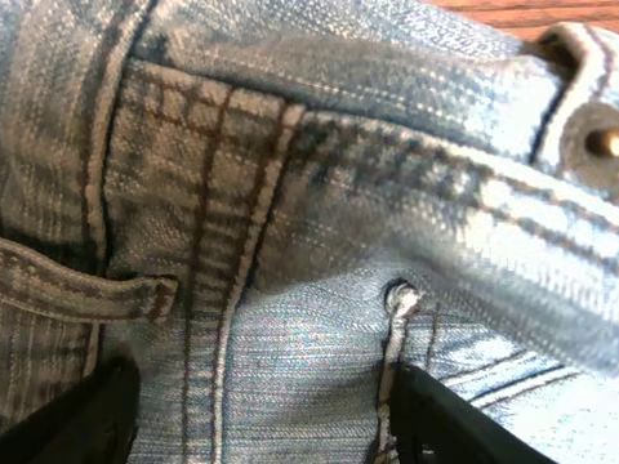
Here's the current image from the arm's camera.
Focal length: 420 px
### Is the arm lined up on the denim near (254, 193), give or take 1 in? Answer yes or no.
no

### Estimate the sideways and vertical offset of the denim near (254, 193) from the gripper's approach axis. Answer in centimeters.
left: 0.2 / up: 4.3

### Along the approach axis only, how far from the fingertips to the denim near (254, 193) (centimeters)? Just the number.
0.5

